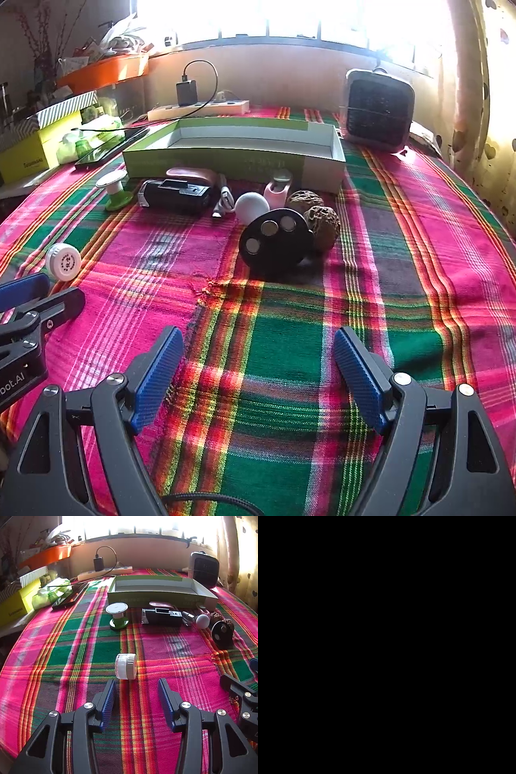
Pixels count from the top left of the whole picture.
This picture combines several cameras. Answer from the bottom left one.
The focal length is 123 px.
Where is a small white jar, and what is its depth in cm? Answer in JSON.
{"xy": [126, 666], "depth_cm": 11.4}
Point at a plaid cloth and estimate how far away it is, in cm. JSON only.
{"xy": [89, 643], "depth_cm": 17.1}
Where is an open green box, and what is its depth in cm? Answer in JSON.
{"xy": [176, 596], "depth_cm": 21.3}
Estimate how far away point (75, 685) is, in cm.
12.5
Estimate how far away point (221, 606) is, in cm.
26.5
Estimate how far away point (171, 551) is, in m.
0.502
